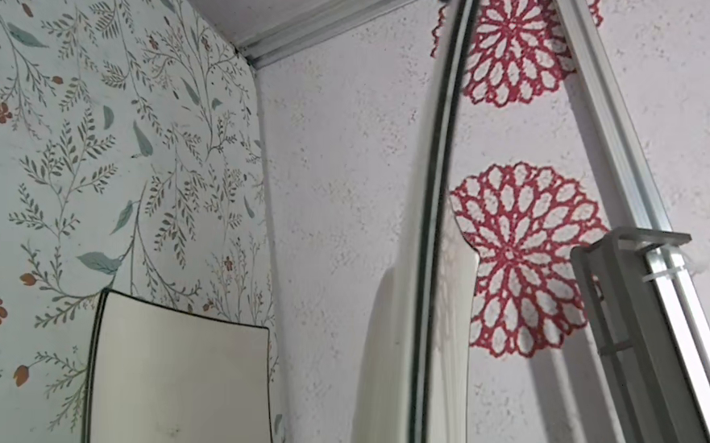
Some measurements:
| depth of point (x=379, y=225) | 0.670 m |
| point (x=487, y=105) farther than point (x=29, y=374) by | 0.328 m |
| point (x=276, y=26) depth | 0.807 m |
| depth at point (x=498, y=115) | 0.656 m |
